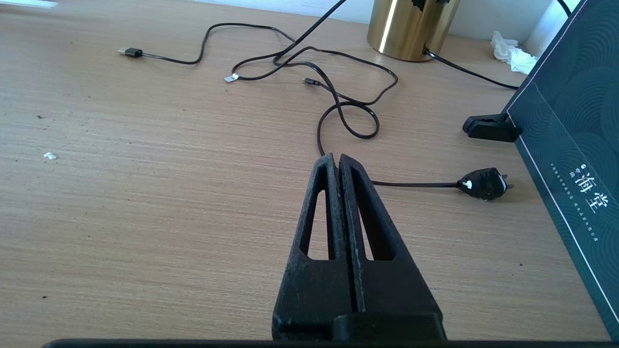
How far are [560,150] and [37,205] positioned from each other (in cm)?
51.1

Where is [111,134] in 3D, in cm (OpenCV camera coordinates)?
(-21.4, -4.4, 33.1)

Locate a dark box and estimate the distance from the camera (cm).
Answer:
(570, 121), 32.1 cm

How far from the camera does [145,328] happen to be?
21.7cm

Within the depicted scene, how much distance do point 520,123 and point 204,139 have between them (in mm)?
393

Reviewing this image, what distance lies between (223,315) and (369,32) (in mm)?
475

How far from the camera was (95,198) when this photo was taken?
0.919 ft

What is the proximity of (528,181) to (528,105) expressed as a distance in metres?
0.101

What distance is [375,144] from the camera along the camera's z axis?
0.371 m

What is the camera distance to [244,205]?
0.293m

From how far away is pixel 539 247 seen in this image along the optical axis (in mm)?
305

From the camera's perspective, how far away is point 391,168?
350 millimetres

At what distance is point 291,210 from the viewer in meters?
0.296

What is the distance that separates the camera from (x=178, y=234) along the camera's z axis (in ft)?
0.874

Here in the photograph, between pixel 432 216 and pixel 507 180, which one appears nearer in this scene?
pixel 432 216

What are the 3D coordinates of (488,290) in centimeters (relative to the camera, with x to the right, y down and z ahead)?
(15.4, 10.0, 26.8)

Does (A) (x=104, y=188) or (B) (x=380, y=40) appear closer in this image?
(A) (x=104, y=188)
